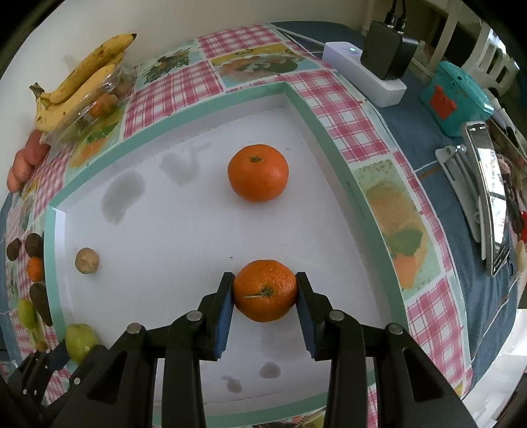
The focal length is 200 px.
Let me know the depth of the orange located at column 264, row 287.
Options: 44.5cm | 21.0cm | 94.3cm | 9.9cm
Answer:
9.9cm
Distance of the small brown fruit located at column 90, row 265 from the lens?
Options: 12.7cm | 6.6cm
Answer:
12.7cm
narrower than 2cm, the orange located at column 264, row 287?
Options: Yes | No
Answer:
No
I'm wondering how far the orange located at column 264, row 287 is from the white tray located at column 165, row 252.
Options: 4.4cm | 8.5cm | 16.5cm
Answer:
8.5cm
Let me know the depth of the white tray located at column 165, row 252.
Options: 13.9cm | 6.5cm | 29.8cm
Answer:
13.9cm
